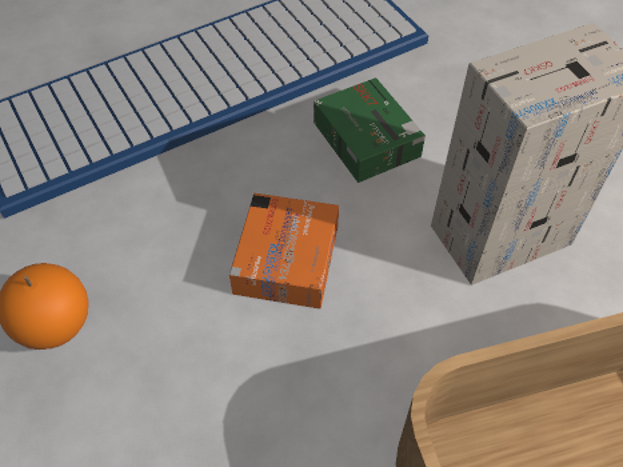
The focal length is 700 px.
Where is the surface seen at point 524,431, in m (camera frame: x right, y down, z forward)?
(0.144, 0.134, 0.476)

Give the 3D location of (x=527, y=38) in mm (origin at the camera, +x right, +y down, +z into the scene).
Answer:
(218, -197, 721)

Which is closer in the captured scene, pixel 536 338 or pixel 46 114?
pixel 536 338

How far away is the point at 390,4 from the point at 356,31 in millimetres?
58

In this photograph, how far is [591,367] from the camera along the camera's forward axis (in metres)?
0.479

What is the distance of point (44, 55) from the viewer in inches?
27.85

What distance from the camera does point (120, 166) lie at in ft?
2.003

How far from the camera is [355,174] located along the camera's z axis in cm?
60.5

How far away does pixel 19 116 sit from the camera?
0.637m

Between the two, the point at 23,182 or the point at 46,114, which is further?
the point at 46,114

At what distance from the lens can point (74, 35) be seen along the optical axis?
72.6 centimetres

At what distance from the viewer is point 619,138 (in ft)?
1.526

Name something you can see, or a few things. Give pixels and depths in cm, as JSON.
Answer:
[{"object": "keyboard", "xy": [183, 88], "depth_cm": 65.4}, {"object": "box", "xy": [284, 250], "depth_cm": 53.1}]

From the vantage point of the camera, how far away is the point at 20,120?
63.4 cm

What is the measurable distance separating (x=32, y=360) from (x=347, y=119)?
0.322 meters

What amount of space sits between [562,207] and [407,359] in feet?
0.510

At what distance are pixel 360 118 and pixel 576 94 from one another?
0.222m
